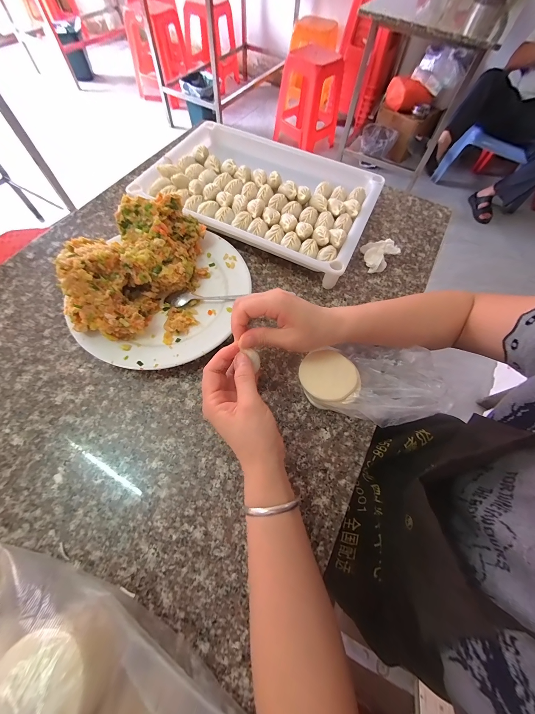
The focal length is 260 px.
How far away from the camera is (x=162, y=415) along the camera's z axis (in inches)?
12.38

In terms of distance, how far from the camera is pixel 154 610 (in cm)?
23.9

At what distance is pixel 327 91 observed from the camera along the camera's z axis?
1910 millimetres

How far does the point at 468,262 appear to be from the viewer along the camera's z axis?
1.530 m

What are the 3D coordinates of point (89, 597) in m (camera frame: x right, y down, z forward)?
(-0.146, 0.197, 0.210)

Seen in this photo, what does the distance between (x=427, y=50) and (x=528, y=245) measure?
126.7cm

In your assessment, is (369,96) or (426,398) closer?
(426,398)

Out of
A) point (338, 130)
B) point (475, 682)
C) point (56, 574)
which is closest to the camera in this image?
point (475, 682)

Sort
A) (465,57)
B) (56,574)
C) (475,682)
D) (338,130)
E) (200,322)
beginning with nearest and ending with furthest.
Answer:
1. (475,682)
2. (56,574)
3. (200,322)
4. (465,57)
5. (338,130)

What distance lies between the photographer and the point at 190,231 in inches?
14.86

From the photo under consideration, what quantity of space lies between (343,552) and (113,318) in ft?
1.463

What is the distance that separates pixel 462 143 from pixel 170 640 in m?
2.475

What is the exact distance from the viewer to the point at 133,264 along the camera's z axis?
0.318 m

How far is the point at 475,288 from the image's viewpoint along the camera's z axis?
149.0 cm

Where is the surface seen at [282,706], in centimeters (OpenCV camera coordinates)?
(1.1, 23.9, 17.5)

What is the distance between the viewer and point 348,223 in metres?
0.411

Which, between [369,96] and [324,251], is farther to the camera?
[369,96]

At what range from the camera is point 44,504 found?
26.9 cm

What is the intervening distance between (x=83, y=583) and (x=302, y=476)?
21.8cm

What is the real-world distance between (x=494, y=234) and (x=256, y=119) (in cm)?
190.1

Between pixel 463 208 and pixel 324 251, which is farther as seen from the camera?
pixel 463 208

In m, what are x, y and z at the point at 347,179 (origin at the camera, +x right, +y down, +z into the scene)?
(0.154, -0.340, 0.490)

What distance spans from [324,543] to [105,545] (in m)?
0.224
